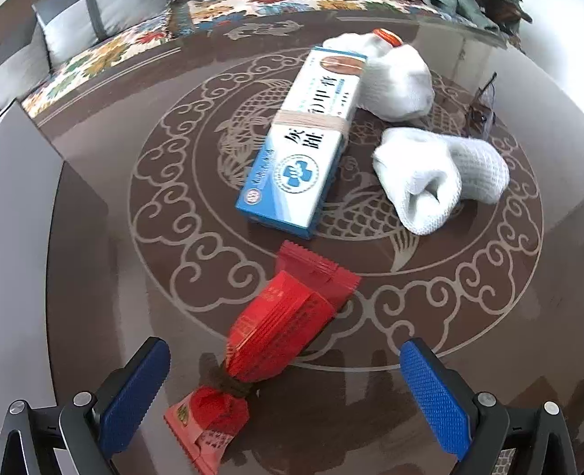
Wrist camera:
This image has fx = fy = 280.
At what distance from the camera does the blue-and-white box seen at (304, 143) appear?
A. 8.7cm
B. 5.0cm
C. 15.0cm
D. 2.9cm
C. 15.0cm
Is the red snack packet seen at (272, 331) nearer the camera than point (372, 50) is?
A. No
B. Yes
B. Yes
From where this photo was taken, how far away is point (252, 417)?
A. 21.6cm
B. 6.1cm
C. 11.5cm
C. 11.5cm
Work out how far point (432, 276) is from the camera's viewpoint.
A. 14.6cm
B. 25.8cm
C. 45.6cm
A. 14.6cm
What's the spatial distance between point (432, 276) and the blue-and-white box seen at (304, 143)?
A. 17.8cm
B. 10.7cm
B. 10.7cm
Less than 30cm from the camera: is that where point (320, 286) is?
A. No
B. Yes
B. Yes
